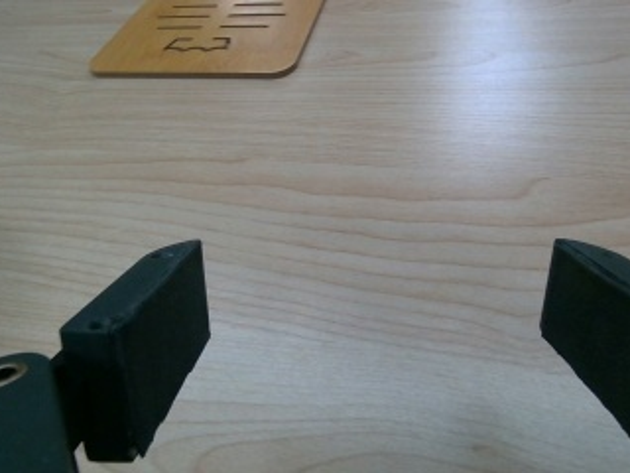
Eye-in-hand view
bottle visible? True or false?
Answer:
false
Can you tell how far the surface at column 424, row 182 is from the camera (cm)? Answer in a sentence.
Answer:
Looking through the camera, the surface at column 424, row 182 is about 18.5 cm away.
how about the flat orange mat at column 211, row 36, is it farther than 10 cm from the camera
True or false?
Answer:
true
